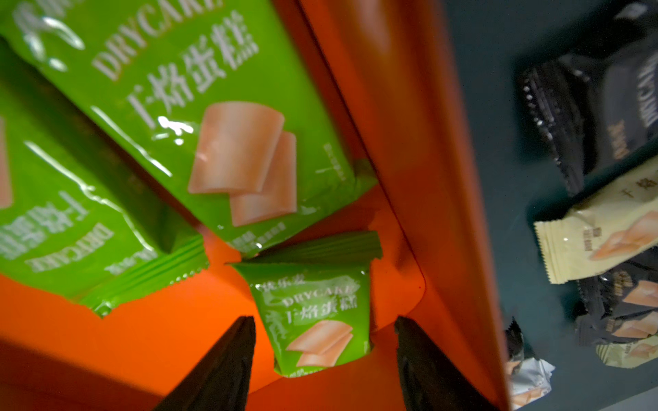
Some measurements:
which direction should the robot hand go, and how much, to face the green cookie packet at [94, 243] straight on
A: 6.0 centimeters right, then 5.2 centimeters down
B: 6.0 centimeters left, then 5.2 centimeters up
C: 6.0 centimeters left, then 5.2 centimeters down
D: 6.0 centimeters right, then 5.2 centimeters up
B
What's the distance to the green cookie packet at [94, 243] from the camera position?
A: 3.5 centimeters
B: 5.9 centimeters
B
